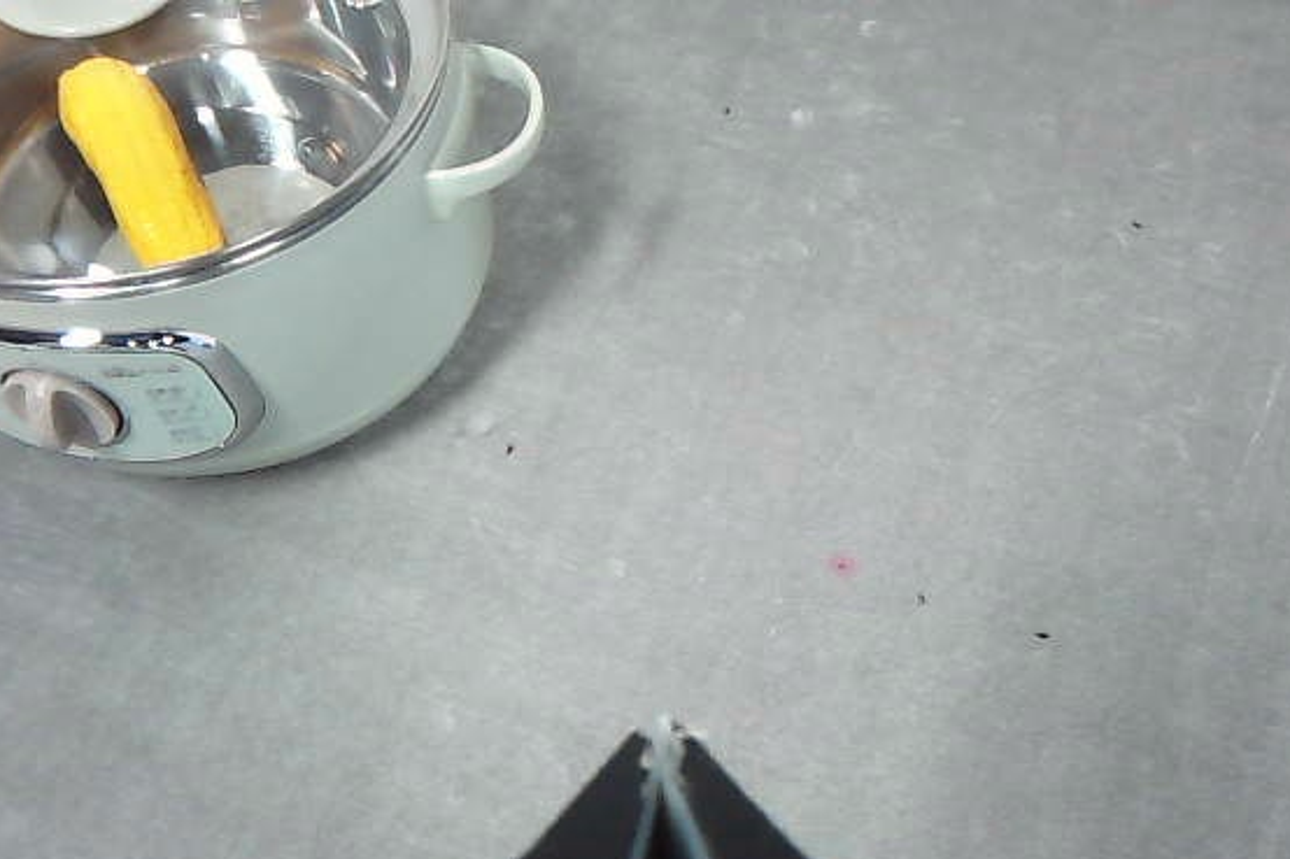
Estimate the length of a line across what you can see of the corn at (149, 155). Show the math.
True span ~ 3.8 cm
Edge pixels: (100, 183), (181, 137)
Span in the image = sqrt((181 - 100)**2 + (183 - 137)**2) = 93 px
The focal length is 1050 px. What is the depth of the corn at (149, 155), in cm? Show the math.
Distance from the camera = focal length * true span / span in the image = 1050 * 3.8 / 93 = 42.9 cm
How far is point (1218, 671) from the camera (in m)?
0.45
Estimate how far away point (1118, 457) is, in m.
0.49
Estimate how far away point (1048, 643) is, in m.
0.45
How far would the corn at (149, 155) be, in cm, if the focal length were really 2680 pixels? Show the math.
Distance from the camera = focal length * true span / span in the image = 2680 * 3.8 / 93 = 109.5 cm
